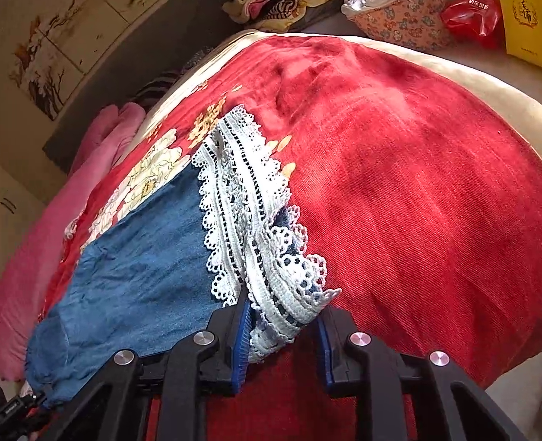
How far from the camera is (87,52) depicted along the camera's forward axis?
1.58 m

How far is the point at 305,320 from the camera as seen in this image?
0.10 meters

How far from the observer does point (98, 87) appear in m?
1.71

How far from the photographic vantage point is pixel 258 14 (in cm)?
126.5

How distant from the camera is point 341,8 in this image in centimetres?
105.4

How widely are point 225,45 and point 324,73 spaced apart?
4.209ft

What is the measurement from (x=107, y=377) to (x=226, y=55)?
110.5 cm

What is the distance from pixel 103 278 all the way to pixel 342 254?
26.8 cm

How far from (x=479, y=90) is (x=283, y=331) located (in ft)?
0.62

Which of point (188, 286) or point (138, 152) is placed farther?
point (138, 152)

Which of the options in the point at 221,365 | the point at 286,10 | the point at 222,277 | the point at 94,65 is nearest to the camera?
the point at 221,365

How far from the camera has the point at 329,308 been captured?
3.67 inches

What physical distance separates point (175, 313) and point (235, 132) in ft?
0.48

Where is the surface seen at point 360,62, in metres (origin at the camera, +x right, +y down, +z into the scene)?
(0.084, -0.151, 0.209)

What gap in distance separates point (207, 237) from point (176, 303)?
0.05 m

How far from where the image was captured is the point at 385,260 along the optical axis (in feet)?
0.36

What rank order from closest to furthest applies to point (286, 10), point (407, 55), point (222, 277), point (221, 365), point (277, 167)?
point (221, 365), point (222, 277), point (277, 167), point (407, 55), point (286, 10)

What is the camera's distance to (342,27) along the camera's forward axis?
1210mm

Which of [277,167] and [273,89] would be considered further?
[273,89]

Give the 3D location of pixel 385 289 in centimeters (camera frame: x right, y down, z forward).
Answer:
(4.9, 3.0, 10.4)

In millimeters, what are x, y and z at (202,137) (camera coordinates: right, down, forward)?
(-97, -116, 353)

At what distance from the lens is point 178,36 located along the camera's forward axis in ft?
5.26

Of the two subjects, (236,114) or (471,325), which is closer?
(471,325)
